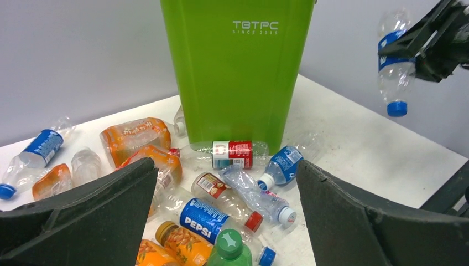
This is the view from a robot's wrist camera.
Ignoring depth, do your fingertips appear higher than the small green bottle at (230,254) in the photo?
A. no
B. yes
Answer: B. yes
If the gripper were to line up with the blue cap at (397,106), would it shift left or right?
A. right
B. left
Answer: A. right
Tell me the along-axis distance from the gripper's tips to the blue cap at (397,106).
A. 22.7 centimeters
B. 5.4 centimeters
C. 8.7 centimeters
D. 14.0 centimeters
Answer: A. 22.7 centimeters
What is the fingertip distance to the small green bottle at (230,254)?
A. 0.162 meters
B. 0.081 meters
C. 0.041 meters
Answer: A. 0.162 meters
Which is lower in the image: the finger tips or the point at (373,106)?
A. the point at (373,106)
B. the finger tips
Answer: B. the finger tips
